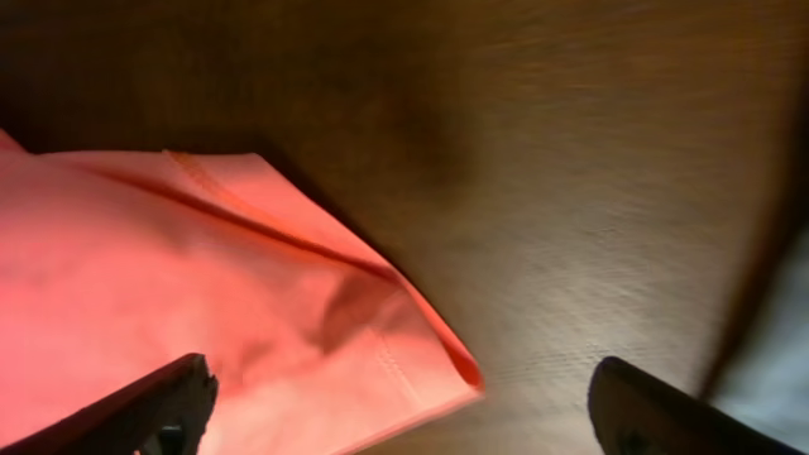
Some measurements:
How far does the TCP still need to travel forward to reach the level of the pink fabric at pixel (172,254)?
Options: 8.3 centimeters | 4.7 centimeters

4.7 centimeters

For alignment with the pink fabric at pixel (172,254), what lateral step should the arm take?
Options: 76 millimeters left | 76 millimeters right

76 millimeters left

